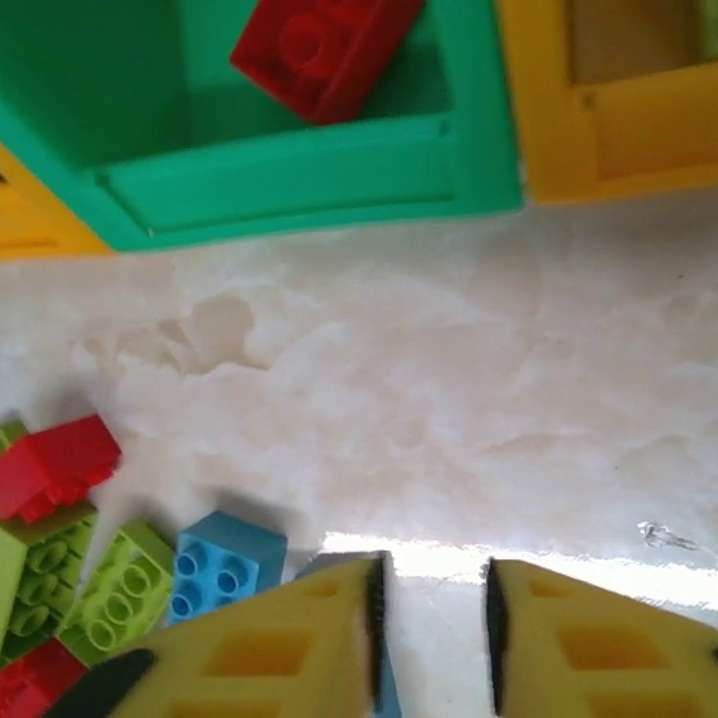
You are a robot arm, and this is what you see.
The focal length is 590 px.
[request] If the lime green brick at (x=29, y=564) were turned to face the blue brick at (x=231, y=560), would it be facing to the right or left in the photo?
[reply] right
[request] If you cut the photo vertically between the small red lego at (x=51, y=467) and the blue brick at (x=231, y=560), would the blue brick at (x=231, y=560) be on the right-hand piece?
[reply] yes
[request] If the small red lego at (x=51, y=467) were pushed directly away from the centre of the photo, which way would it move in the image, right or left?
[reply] left
